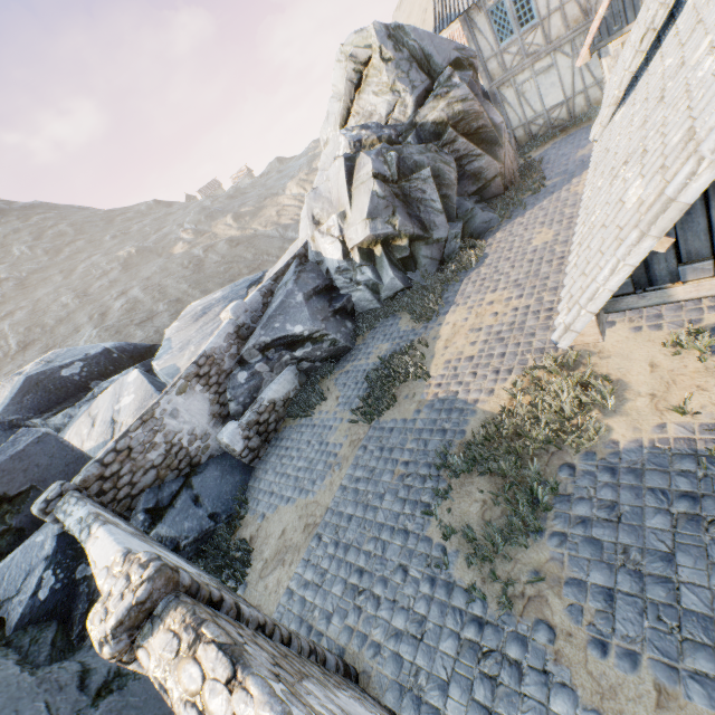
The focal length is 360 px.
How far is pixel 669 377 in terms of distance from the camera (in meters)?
5.14

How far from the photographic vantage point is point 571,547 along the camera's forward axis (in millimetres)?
4328

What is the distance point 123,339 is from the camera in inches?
1421

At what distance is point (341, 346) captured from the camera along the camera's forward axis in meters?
11.5

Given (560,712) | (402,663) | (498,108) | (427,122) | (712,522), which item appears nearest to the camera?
(560,712)

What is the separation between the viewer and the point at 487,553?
4.58 meters

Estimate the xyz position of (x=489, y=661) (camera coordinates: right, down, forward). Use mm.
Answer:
(1481, 3405, 3998)

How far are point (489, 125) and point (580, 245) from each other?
478 inches

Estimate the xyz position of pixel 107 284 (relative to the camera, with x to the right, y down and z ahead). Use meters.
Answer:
(-36.93, -10.82, 52.88)

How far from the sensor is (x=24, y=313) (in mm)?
51156

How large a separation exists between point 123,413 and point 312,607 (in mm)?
9382

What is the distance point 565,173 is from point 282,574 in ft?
46.9

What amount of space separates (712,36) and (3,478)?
1344 centimetres

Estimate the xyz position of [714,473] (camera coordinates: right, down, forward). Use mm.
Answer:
(4056, 1314, 4062)

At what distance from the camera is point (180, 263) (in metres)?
51.2

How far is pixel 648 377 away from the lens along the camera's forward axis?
5.32m

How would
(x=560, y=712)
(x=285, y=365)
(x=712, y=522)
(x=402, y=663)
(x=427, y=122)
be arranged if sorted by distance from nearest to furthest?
1. (x=560, y=712)
2. (x=712, y=522)
3. (x=402, y=663)
4. (x=285, y=365)
5. (x=427, y=122)

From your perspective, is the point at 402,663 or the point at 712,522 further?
the point at 402,663

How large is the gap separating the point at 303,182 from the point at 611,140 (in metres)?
63.3

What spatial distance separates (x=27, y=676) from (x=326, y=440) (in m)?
6.06

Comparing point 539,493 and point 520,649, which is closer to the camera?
point 520,649

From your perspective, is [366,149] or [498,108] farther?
[498,108]

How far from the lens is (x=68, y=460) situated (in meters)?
9.74
